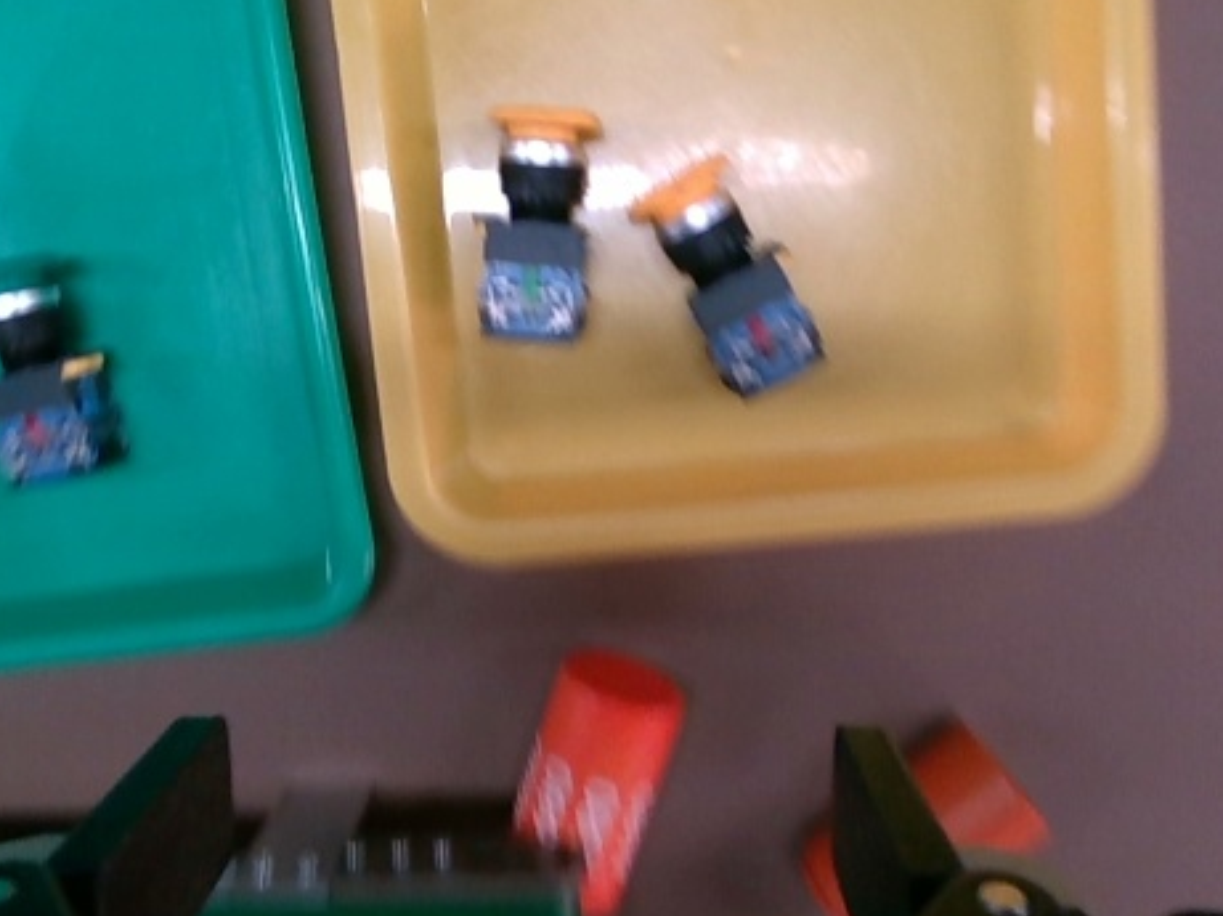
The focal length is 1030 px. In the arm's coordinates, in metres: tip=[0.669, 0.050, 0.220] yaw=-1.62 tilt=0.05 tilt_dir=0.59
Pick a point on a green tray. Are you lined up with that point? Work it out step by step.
Green tray: pixel (22, 33)
Going straight down, the gripper lands at: (590, 499)
Error right in the image ≈ -0.202 m
Error up in the image ≈ 0.169 m
Image right, in the arm's axes = (cos(yaw), sin(yaw)) = (cos(-1.62), sin(-1.62)) = (-0.049, -0.999)
Image up, in the arm's axes = (-sin(yaw), cos(yaw)) = (0.999, -0.049)
Move = error right × image right + error up × image up = -0.202 × (-0.049, -0.999) + 0.169 × (0.999, -0.049) = (0.179, 0.194) m
Goal = tip + move = (0.669, 0.050) + (0.179, 0.194) = (0.848, 0.244) m
Length of the move = √(0.179² + 0.194²) = 0.264 m
Lined up (within 0.02 m)? 0.264 ≥ 0.02, so no
